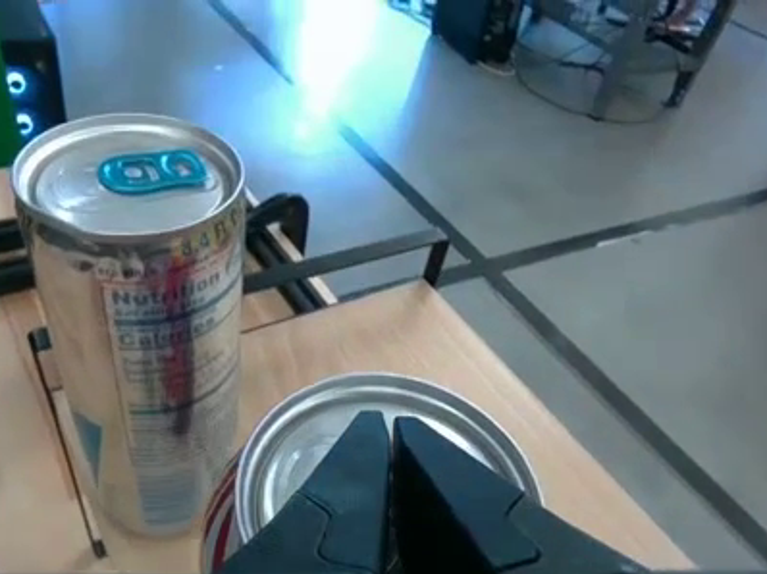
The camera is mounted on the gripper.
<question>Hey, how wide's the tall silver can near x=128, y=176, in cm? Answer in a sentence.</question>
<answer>The real width of the tall silver can near x=128, y=176 is roughly 4.8 cm.</answer>
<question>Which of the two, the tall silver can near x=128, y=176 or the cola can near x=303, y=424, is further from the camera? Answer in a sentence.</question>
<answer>Of the tall silver can near x=128, y=176 and the cola can near x=303, y=424, the more remote from the camera is the tall silver can.</answer>
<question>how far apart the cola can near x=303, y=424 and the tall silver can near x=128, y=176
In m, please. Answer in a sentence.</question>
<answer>In the real scene, the cola can near x=303, y=424 and the tall silver can near x=128, y=176 are separated by 0.075 m, point to point.</answer>
